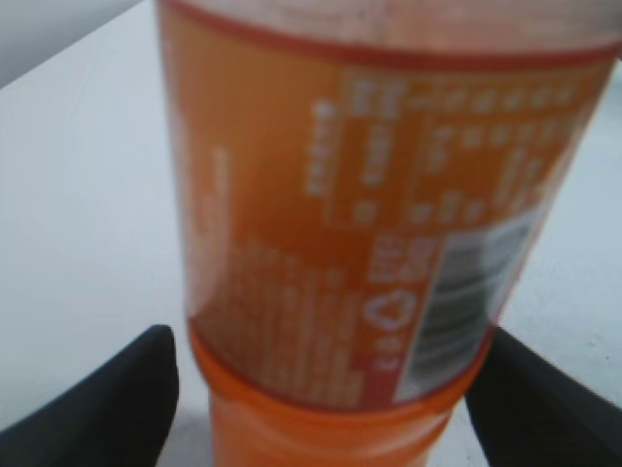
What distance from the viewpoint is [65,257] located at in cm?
21.1

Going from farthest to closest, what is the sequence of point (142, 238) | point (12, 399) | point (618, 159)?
point (618, 159) → point (142, 238) → point (12, 399)

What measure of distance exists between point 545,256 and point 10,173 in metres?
0.275

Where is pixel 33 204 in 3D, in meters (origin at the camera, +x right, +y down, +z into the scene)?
(-0.134, -0.006, 0.233)

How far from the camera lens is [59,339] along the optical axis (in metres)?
0.179

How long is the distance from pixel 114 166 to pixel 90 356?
0.120 m

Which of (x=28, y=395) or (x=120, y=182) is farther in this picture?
(x=120, y=182)

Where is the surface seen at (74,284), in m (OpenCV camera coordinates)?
(-0.098, 0.028, 0.199)

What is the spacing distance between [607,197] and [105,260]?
0.282m

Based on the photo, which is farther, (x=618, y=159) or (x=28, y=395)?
(x=618, y=159)

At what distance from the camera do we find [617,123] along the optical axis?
1.254ft

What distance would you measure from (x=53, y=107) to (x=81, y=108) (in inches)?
0.66

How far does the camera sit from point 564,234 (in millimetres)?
254

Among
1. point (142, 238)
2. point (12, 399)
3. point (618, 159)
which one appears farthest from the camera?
point (618, 159)

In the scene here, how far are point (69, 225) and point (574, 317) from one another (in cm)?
23.1

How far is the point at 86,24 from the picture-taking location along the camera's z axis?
40.3 cm

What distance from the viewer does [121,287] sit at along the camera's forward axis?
0.199m

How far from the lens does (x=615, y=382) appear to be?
0.182 m

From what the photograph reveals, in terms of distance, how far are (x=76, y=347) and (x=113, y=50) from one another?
28.3cm

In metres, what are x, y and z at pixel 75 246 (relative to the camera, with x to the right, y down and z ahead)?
(-0.105, 0.013, 0.215)

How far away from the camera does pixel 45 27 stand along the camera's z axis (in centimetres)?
38.6

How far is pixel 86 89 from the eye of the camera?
0.330 m

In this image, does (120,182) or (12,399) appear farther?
(120,182)
